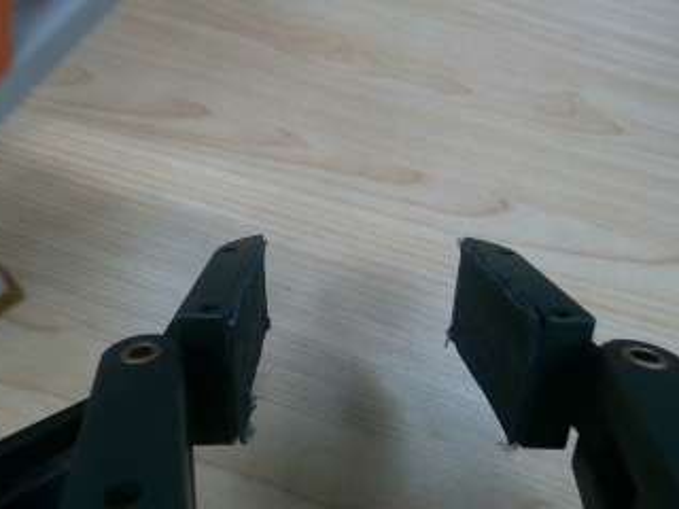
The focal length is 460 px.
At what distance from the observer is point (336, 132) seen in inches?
7.01

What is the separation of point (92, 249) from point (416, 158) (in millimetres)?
118

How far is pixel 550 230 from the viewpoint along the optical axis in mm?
169

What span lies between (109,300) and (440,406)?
98 millimetres

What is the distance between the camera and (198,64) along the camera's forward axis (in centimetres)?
18.7

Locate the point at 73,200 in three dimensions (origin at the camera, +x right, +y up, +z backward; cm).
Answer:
(-8.6, 1.8, -14.4)

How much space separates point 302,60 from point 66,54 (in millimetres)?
95

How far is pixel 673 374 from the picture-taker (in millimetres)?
64

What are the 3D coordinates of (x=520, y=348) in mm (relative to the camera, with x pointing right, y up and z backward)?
(29, -15, -75)

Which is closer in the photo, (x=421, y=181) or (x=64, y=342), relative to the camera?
(x=64, y=342)

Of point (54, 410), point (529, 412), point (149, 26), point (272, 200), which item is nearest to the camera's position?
point (529, 412)

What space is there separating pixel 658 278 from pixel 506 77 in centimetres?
10.7

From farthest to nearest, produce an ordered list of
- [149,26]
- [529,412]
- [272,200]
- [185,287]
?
[149,26] → [272,200] → [185,287] → [529,412]

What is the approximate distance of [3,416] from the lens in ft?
0.358

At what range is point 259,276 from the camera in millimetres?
92

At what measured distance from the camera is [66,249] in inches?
5.32

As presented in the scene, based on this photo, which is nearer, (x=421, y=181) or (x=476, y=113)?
(x=421, y=181)

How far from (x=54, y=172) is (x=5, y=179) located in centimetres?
1.5

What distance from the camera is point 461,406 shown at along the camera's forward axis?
13.0cm

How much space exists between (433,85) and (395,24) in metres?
0.045

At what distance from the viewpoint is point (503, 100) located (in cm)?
20.3

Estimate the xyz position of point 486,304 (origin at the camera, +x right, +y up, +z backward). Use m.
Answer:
(0.027, -0.009, -0.086)
